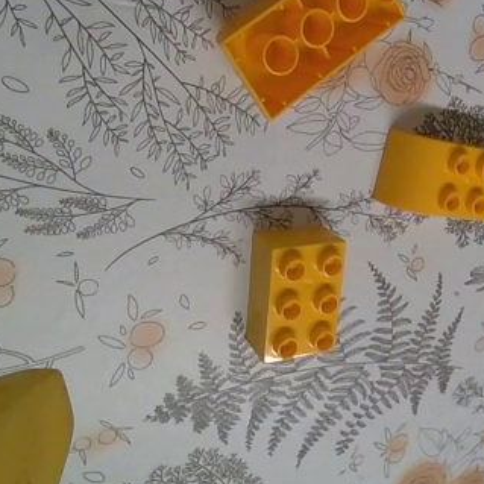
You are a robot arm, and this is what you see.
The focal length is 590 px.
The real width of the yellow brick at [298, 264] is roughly 1.4 inches.
